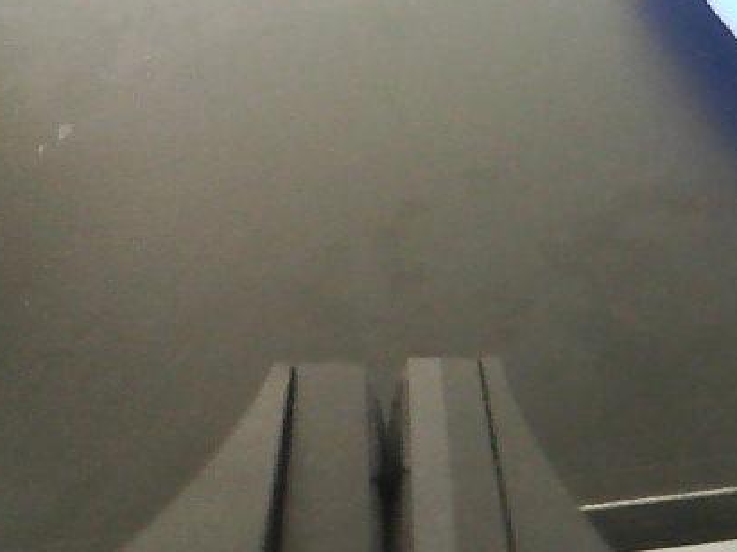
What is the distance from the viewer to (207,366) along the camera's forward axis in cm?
30.8

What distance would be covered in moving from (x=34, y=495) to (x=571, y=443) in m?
0.16

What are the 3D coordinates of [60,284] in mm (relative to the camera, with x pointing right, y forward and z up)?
(-123, 357, -3)

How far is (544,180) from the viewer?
1.129 feet

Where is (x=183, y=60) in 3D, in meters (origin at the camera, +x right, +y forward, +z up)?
(-0.102, 0.481, 0.119)

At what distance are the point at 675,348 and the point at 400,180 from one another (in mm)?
135

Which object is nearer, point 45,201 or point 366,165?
point 366,165

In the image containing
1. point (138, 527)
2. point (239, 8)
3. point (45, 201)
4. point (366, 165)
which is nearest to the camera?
point (138, 527)

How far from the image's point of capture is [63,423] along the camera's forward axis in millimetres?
302

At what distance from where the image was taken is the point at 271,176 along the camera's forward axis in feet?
1.26

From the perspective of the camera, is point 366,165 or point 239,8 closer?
point 366,165

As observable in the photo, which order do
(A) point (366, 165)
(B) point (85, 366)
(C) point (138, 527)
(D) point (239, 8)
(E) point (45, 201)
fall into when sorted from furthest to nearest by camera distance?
1. (D) point (239, 8)
2. (E) point (45, 201)
3. (A) point (366, 165)
4. (B) point (85, 366)
5. (C) point (138, 527)

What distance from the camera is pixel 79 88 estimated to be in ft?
1.57

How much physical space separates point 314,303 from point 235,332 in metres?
0.03

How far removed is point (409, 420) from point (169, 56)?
42.7 centimetres

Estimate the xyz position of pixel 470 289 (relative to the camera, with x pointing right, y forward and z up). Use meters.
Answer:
(0.036, 0.309, -0.005)

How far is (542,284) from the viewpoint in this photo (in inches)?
11.96

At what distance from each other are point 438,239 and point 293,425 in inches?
9.24

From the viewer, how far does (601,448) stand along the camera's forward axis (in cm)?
25.4

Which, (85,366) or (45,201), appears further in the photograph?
(45,201)

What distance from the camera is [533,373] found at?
0.28 m

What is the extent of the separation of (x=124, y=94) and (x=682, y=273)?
0.998ft

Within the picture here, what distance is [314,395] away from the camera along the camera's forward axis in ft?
0.35
